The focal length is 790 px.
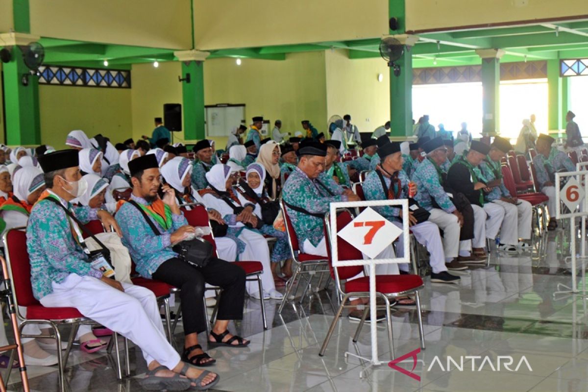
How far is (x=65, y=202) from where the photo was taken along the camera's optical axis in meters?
4.23

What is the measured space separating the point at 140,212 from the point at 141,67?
60.8 feet

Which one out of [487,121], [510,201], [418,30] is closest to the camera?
[510,201]

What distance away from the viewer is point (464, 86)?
2720cm

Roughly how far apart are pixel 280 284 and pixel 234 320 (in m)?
1.37

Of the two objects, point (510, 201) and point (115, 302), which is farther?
point (510, 201)

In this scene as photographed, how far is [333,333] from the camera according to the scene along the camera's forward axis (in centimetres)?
515

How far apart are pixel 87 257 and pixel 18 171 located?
1.77 metres

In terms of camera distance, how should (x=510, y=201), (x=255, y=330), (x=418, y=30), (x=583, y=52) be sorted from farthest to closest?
(x=583, y=52) > (x=418, y=30) > (x=510, y=201) > (x=255, y=330)

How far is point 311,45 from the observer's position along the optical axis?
1883 cm

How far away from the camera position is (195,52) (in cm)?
1438

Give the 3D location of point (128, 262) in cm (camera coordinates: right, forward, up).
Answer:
(-93, 446, -37)

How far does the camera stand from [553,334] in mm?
4918

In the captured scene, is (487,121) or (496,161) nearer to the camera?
(496,161)

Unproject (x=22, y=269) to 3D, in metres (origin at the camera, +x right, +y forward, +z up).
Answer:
(-1.42, 4.14, -0.39)

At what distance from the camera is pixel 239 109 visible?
68.1ft

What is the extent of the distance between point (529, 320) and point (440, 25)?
7.45 meters

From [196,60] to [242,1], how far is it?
1.55 m

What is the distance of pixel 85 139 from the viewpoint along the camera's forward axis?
932 centimetres

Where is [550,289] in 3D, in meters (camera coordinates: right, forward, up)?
(2.05, 6.34, -0.75)

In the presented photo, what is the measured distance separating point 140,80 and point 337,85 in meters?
5.99

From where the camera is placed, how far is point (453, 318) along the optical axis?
5449 mm

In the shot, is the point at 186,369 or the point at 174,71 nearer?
the point at 186,369
